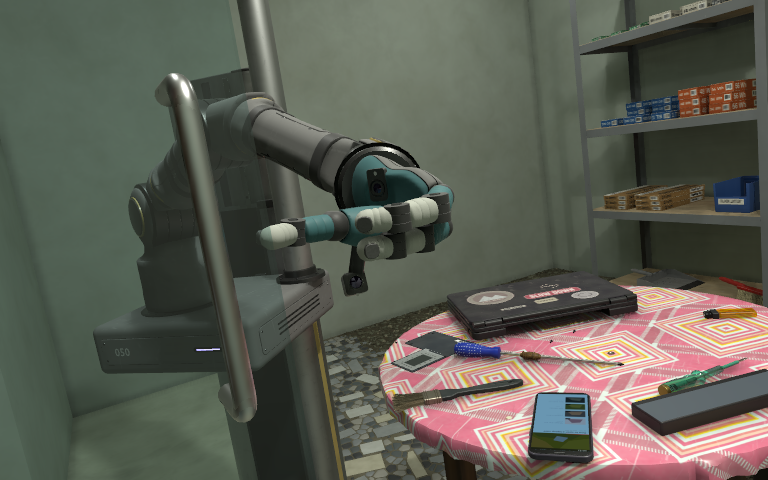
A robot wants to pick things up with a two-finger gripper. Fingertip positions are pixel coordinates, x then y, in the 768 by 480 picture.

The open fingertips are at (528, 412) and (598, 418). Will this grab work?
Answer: Yes

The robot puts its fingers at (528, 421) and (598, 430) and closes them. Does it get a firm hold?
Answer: Yes

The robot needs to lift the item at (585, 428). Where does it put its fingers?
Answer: [[525, 424], [599, 427]]

